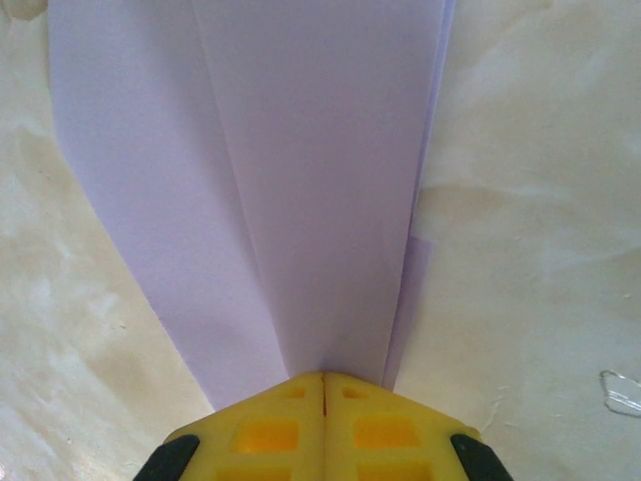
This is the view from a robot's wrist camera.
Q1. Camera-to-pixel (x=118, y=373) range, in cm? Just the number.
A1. 12.5

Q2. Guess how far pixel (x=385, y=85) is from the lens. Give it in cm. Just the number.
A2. 6.9

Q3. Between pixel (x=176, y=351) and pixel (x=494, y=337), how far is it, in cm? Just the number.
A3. 8.3

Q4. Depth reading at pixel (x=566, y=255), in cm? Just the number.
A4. 6.7

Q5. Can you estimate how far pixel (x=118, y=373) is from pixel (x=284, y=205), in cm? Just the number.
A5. 8.6

